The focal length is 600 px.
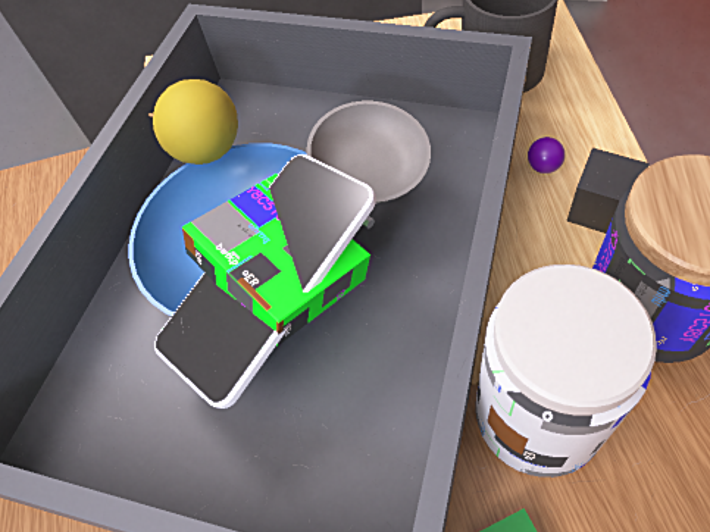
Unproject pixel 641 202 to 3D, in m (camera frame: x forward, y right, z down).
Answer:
(0.326, 0.159, -0.035)

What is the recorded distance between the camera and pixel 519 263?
44.2 cm

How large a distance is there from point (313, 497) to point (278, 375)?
0.083m

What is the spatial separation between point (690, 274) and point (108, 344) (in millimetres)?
379

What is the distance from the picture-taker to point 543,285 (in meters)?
0.292

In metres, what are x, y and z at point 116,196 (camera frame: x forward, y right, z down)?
(0.468, -0.182, -0.054)

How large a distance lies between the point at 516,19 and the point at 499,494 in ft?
1.144

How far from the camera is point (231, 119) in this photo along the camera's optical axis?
444 millimetres

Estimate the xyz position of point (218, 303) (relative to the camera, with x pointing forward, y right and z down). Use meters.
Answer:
(0.383, -0.085, 0.023)

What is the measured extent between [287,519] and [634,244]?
0.841 ft

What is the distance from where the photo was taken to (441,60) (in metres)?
0.489

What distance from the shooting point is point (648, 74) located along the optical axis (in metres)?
1.781

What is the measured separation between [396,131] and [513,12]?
0.195m

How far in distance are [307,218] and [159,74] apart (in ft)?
0.687

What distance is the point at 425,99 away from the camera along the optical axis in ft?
1.740

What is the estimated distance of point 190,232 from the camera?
376 millimetres

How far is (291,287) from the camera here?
0.361 meters

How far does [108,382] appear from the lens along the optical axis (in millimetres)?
427
